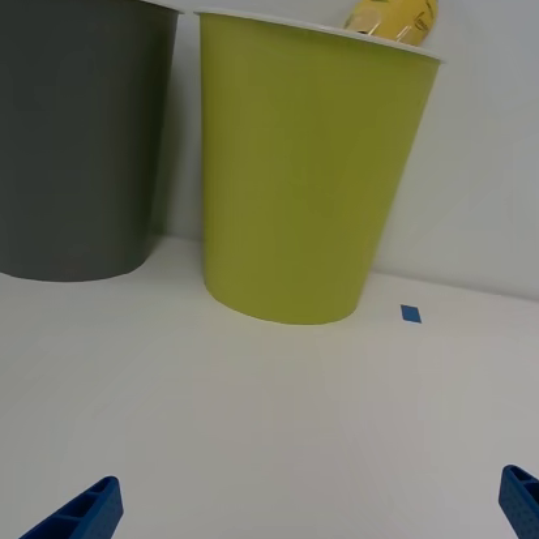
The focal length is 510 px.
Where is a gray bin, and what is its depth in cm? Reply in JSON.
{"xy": [71, 127], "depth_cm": 38.8}
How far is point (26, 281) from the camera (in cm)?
44.2
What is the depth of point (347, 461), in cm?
31.4
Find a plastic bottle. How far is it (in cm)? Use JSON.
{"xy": [398, 3], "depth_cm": 42.3}
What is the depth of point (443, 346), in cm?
47.5
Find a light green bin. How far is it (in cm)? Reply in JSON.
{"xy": [307, 167], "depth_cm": 38.5}
